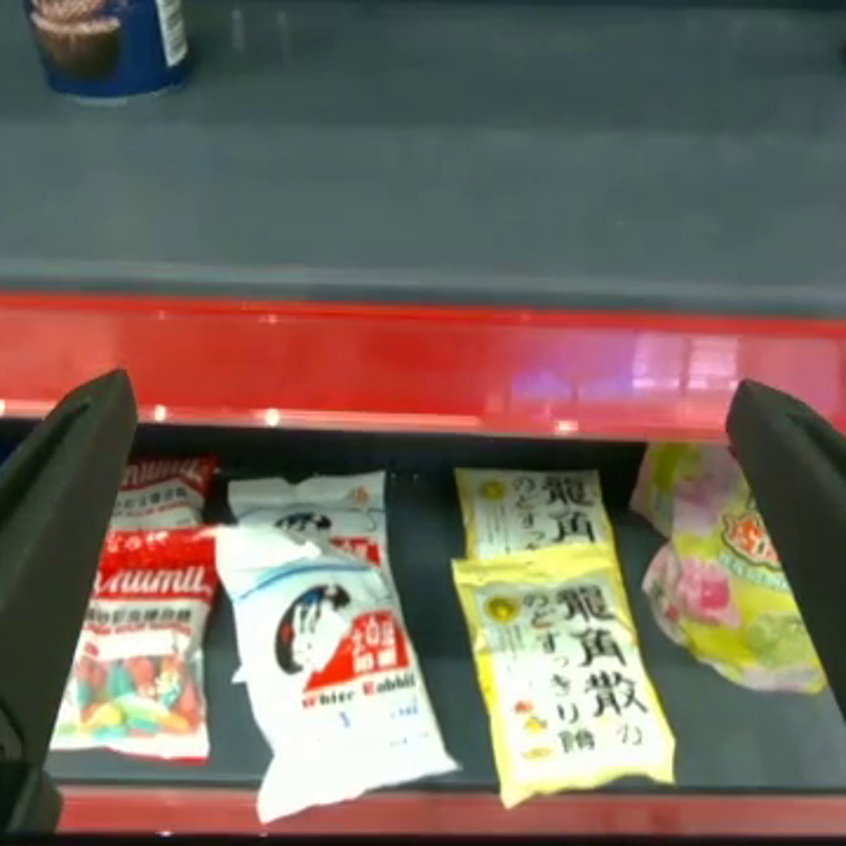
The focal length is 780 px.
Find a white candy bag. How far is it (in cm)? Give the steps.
Position in the image: (341, 706)
Endpoints: (287, 533), (359, 794)
Span in pixels = √((359 - 287)² + (794 - 533)²) = 271 px
True span ≈ 16.4 cm
Distance = focal length · true span / span in pixels = 780 · 16.4 / 271 = 47.2 cm
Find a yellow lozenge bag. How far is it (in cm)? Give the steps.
Position in the image: (581, 732)
Endpoints: (540, 551), (591, 786)
Span in pixels = √((591 - 540)² + (786 - 551)²) = 240 px
True span ≈ 15.8 cm
Distance = focal length · true span / span in pixels = 780 · 15.8 / 240 = 51.4 cm
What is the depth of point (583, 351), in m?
0.209
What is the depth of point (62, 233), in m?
0.228
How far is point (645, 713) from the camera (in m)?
0.481
